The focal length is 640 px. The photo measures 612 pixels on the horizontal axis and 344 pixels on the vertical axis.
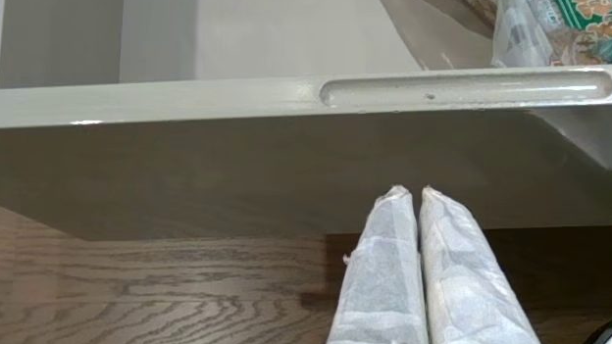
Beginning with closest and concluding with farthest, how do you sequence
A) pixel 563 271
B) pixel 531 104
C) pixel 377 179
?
pixel 531 104
pixel 377 179
pixel 563 271

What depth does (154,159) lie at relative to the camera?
32.7cm

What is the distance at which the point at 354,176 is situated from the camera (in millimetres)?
347

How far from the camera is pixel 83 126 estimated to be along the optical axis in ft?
0.953

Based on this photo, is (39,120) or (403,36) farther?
(403,36)

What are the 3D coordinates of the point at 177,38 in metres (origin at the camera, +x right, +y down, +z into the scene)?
(-0.103, -0.107, 0.544)

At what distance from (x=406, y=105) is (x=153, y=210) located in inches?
8.13

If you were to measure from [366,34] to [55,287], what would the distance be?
2.030ft

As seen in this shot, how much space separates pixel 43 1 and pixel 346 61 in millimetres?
220

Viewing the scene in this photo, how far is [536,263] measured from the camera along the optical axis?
2.707 ft

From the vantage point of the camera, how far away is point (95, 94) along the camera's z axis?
292mm

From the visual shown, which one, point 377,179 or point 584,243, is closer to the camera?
point 377,179

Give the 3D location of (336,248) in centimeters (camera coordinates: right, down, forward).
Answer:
(4.4, 10.5, 86.1)

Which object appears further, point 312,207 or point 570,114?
point 312,207

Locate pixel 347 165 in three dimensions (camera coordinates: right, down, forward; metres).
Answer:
(0.023, -0.003, 0.331)

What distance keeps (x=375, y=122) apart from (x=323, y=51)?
10.03 inches

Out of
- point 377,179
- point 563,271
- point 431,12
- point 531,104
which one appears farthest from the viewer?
point 563,271

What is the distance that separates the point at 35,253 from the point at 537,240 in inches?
27.75

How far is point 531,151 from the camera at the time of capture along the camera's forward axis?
1.017ft

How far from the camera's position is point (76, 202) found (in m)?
0.397

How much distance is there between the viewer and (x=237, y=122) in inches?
11.22

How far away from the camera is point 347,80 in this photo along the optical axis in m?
0.278

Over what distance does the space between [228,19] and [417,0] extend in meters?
0.155
